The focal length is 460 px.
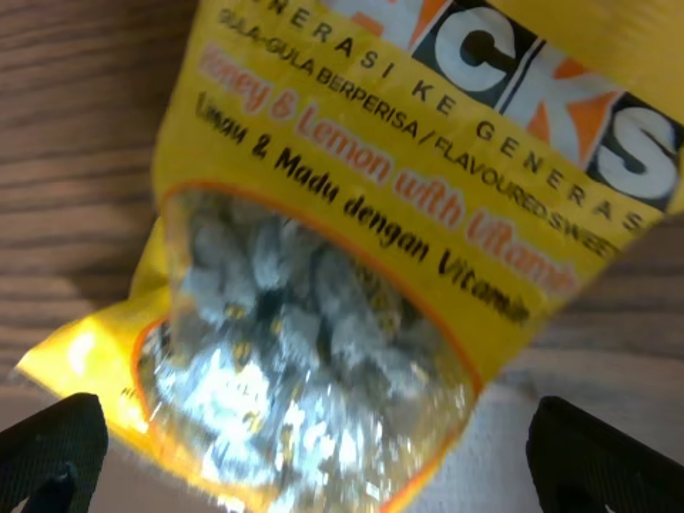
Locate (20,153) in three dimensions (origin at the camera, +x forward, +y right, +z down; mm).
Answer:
(130, -95, -31)

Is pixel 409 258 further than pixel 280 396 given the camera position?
No

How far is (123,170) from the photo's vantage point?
0.13 metres

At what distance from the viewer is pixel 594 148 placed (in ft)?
0.28

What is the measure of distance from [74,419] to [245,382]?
0.04 meters

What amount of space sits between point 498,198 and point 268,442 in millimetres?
75

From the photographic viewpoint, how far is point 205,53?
0.09 meters

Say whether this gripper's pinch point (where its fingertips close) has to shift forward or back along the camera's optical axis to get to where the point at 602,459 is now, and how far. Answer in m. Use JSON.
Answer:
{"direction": "back", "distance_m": 0.019}

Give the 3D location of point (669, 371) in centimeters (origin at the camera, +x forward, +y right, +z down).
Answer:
(12.3, 8.4, 2.9)

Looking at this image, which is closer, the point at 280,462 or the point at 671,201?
the point at 671,201

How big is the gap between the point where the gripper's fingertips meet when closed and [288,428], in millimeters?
14

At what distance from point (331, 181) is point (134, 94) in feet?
0.24

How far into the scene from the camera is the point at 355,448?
0.342 ft

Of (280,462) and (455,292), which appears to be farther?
(280,462)

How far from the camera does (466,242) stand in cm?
8.3

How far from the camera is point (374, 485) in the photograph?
0.11 metres

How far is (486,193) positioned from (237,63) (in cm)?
5.0

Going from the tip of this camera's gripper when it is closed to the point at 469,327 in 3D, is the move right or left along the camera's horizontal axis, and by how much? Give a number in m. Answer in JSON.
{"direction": "right", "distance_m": 0.030}

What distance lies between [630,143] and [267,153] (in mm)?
66

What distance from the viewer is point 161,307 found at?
0.377 ft

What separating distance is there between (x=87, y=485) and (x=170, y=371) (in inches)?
1.15

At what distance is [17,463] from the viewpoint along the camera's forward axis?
0.07 m

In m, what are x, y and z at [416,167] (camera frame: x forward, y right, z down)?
(0.082, 0.013, -0.016)

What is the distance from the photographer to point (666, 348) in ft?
0.40

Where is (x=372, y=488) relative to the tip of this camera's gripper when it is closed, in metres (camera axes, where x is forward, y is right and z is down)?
(0.011, 0.014, 0.019)
